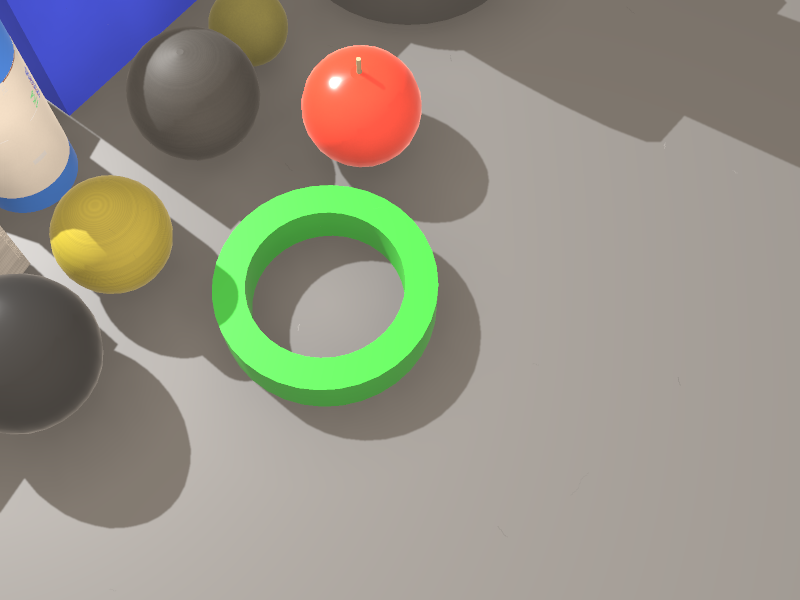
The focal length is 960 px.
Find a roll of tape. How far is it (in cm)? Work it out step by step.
Location: (298, 226)
Opposite edges: (212, 296), (437, 296)
Size in the image = 437 - 212 = 225 px
Actual size ≈ 10.6 cm
Distance = focal length · actual size / size in the image = 960 · 10.6 / 225 = 45.2 cm
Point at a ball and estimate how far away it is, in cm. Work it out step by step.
Location: (192, 93)
Opposite edges: (126, 93), (259, 93)
Size in the image = 259 - 126 = 133 px
Actual size ≈ 6.4 cm
Distance = focal length · actual size / size in the image = 960 · 6.4 / 133 = 46.2 cm
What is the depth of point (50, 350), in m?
0.402
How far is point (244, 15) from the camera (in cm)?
50.0
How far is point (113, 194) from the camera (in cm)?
44.0
